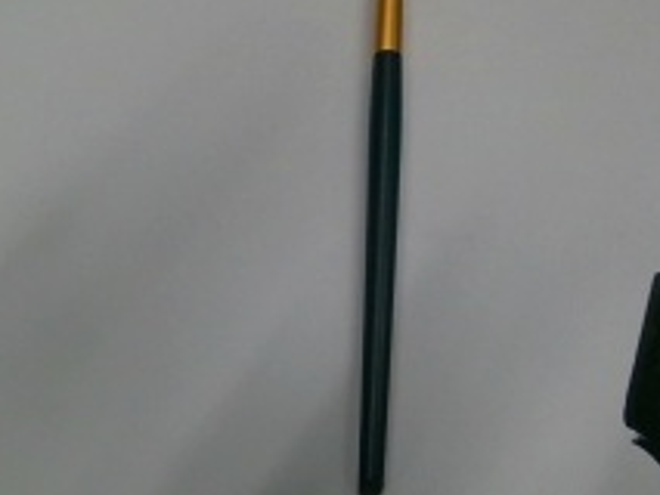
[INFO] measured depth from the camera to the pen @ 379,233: 6 inches
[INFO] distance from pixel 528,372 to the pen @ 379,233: 2 inches
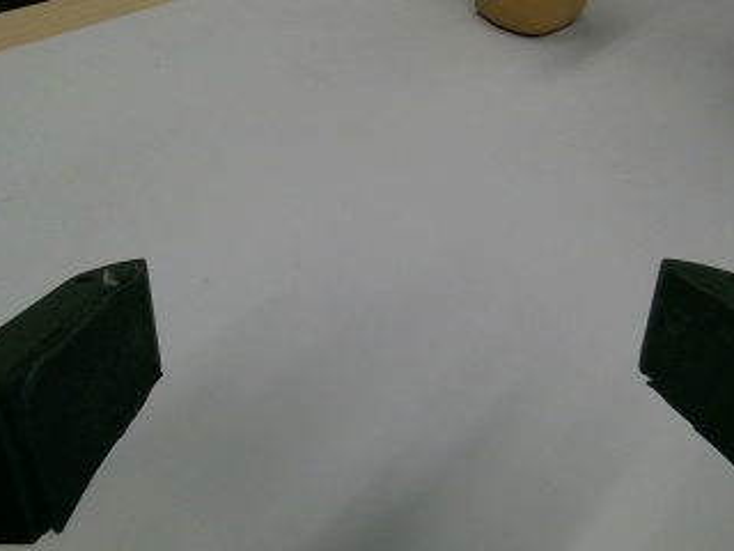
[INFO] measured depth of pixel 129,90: 11 inches
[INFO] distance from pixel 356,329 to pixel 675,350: 5 inches
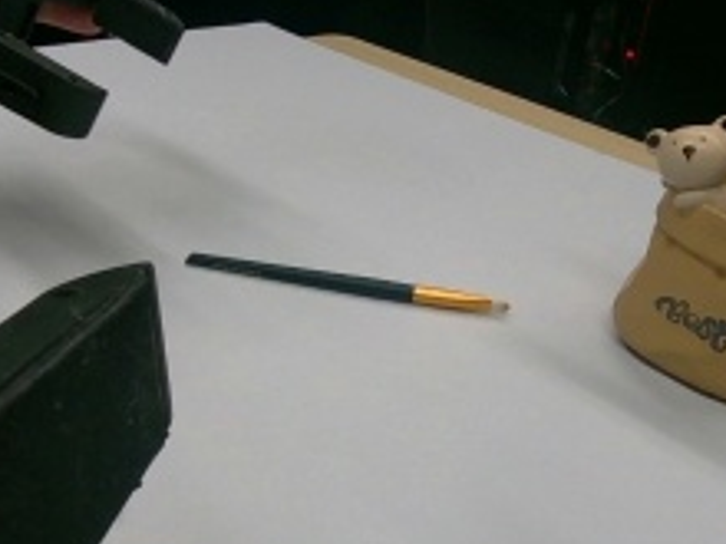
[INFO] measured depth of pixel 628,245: 15 inches
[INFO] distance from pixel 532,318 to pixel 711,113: 76 inches
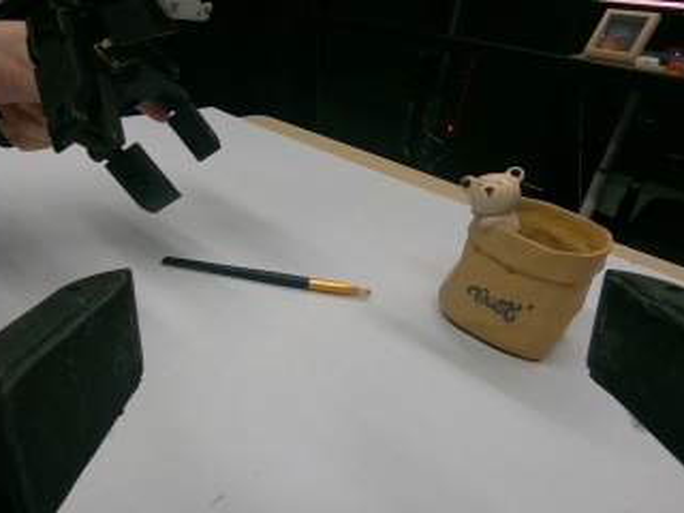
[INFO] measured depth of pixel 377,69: 64 inches
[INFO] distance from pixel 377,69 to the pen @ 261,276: 58 inches
